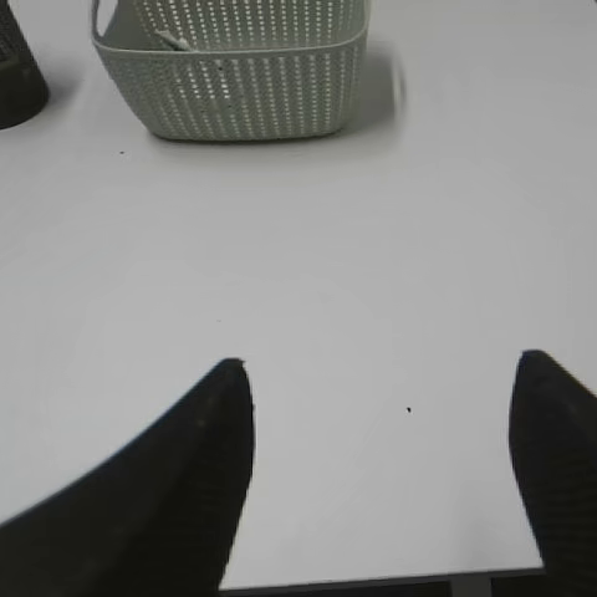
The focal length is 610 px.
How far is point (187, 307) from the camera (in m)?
0.40
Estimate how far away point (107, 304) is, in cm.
40.6
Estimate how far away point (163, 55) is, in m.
0.42
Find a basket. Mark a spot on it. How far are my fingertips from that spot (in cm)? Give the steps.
Where the fingertips would meet: pixel (384, 403), depth ≈ 12.1 cm
Basket: pixel (239, 69), depth ≈ 43.5 cm
Ahead = object depth − fingertip depth = 43.5 − 12.1 = 31.4 cm
Right of the fingertips ≈ -10.6 cm
Down from the fingertips ≈ -17.2 cm
Distance = √(ahead² + right² + down²) = √(31.4² + (-10.6)² + (-17.2)²) = 37.3 cm
